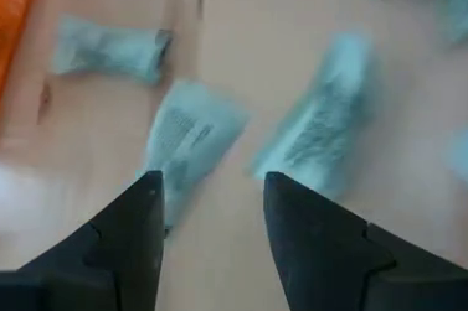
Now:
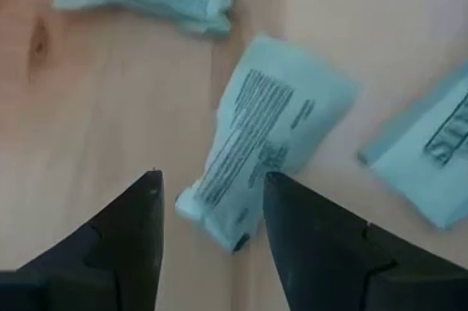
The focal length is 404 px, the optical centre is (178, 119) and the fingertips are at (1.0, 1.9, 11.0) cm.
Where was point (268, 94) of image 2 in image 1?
[180, 122]
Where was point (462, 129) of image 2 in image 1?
[308, 141]
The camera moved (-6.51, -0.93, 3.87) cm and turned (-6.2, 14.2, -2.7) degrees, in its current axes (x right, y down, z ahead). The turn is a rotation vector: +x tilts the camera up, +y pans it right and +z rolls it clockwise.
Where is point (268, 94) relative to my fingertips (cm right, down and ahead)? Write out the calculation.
In image 1: (180, 122)
Lens distortion: small
Corrected for the turn = (180, 122) rotated by (6.2, -14.2, 2.7) degrees = (78, 75)
Disparity in x = 78 - 268 = -190 px
Pixels from centre = 78 - 178 = -100 px
Depth = (focal length × move right - pixels from centre × move ahead) / disparity = (404 × (-6.51) - (-100) × 3.87) / (-190) = (-2630.04 - (-387)) / (-190) = -2243.04 / (-190) = 11.8 cm
Right of the camera = (x - centre x) × depth / focal length = (268 - 178) × 11.8 / 404 = 2.6 cm
Down from the camera = (y - centre y) × depth / focal length = (94 - 119) × 11.8 / 404 = -0.7 cm
Offset = (right, down, depth) - fingertips = (2.6, -0.7, 11.8) - (1.0, 1.9, 11.0) = (1.6, -2.6, 0.8) cm
Between the fingers? no
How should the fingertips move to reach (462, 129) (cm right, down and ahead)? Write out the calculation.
In image 1: (308, 141)
Lens distortion: small
Corrected for the turn = (308, 141) rotated by (6.2, -14.2, 2.7) degrees = (203, 101)
Disparity in x = 203 - 462 = -259 px
Pixels from centre = 203 - 178 = 25 px
Depth = (focal length × move right - pixels from centre × move ahead) / disparity = (404 × (-6.51) - 25 × 3.87) / (-259) = (-2630.04 - 96.75) / (-259) = -2726.79 / (-259) = 10.5 cm
Right of the camera = (x - centre x) × depth / focal length = (462 - 178) × 10.5 / 404 = 7.4 cm
Down from the camera = (y - centre y) × depth / focal length = (129 - 119) × 10.5 / 404 = 0.3 cm
Offset = (right, down, depth) - fingertips = (7.4, 0.3, 10.5) - (1.0, 1.9, 11.0) = (6.4, -1.6, -0.5) cm
Between the fingers? no
